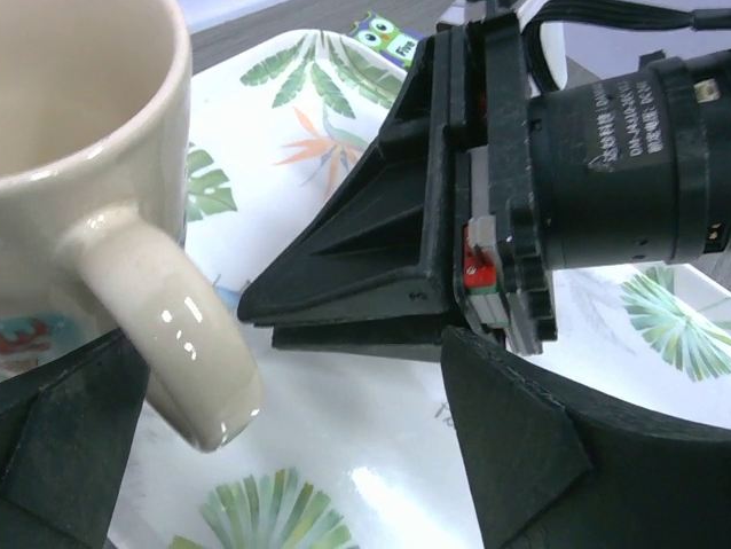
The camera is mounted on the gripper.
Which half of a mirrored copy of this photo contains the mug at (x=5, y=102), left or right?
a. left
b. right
b

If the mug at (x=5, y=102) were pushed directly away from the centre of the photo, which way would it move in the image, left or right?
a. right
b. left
b

